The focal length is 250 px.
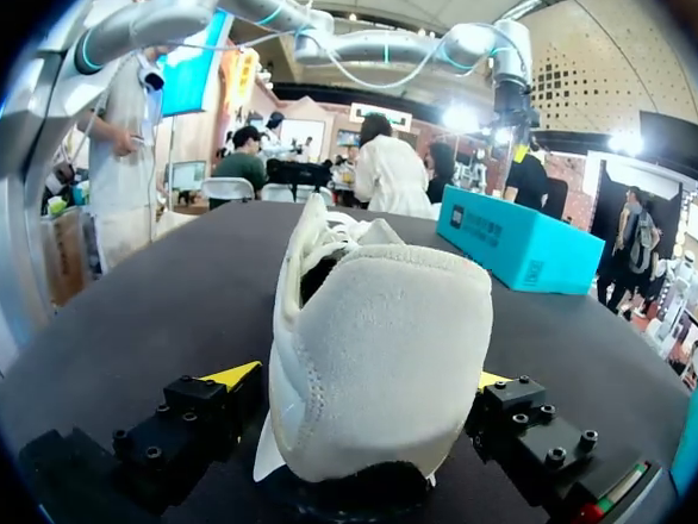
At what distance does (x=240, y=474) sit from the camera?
84 mm

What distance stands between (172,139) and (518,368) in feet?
5.276

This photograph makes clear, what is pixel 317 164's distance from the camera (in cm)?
129.2

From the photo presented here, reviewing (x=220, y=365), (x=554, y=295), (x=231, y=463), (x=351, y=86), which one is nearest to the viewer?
(x=231, y=463)

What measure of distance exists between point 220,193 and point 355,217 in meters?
1.304

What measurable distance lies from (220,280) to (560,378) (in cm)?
39.5

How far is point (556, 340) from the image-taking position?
22.7 centimetres

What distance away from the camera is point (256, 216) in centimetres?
60.5

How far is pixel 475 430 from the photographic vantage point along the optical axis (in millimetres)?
68

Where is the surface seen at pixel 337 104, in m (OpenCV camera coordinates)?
(-0.304, -3.919, 5.337)

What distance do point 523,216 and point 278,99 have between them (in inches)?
260.91

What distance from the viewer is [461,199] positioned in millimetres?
557

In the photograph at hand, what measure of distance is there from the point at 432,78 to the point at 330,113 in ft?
8.850

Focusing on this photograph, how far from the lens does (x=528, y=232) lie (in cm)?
33.3

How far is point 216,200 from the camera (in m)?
1.628

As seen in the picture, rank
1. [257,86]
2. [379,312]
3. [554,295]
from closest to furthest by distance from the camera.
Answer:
1. [379,312]
2. [554,295]
3. [257,86]

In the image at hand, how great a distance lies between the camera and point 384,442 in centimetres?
5.0

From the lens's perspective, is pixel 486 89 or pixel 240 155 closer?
pixel 240 155

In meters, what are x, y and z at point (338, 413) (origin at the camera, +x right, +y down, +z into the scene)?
(-0.003, 0.035, 0.051)

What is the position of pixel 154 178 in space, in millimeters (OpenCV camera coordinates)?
(-828, -370, 786)

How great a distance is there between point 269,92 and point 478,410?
6.383 metres

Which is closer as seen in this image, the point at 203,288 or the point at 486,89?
the point at 203,288

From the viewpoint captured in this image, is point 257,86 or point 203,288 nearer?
point 203,288
